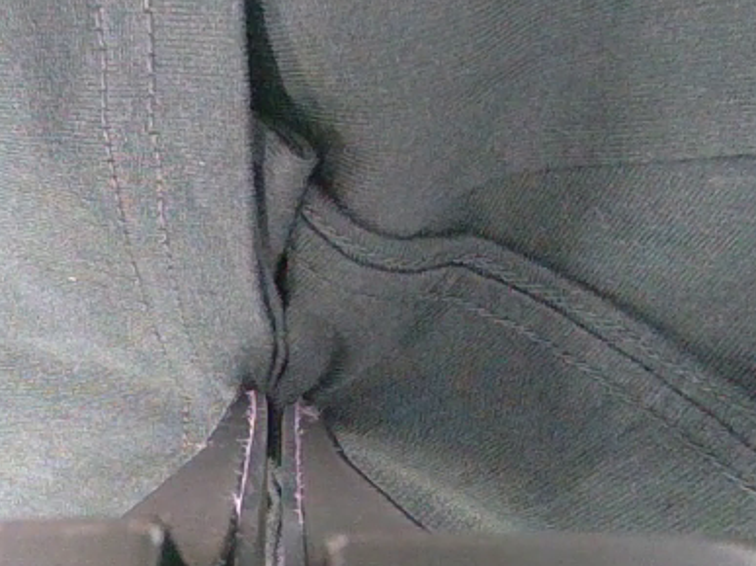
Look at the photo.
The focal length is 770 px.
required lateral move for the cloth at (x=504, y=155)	Right.
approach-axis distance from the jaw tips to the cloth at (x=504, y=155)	0.7 cm.
